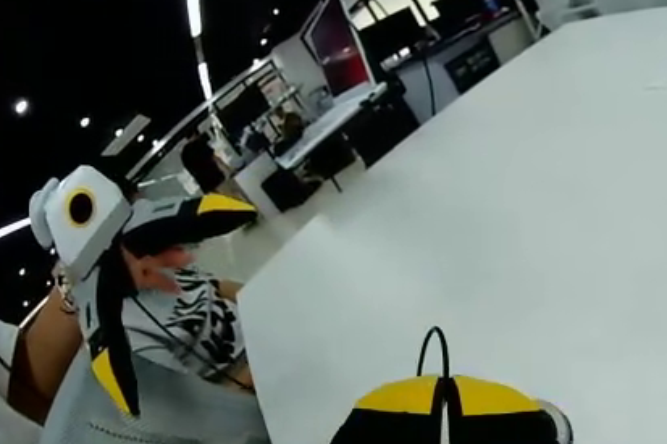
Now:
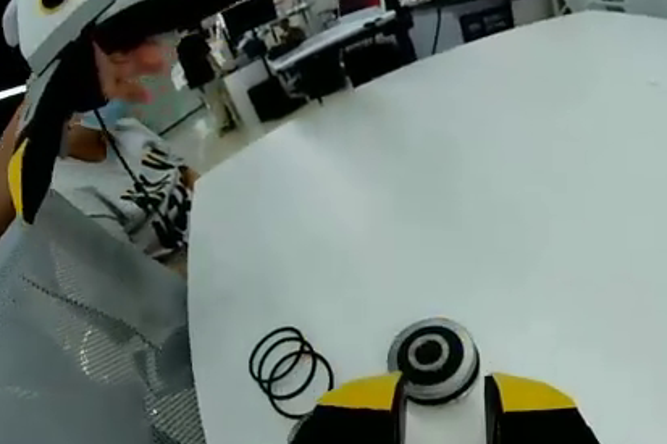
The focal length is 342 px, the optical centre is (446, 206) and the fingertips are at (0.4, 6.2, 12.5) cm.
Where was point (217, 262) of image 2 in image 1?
[279, 360]
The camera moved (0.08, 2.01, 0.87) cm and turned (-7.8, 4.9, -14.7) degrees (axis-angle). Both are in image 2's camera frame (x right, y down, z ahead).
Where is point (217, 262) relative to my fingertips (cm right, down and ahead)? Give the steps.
Match in image 1: (279, 360)
Lens distortion: too large to triangulate
Depth ≈ 26.9 cm
Right of the camera ≈ -21.8 cm
Down from the camera ≈ 5.3 cm
Offset = (right, down, depth) - fingertips = (-21.8, 5.3, 26.9) - (0.4, 6.2, 12.5) = (-22.2, -0.9, 14.4) cm
Between the fingers? no
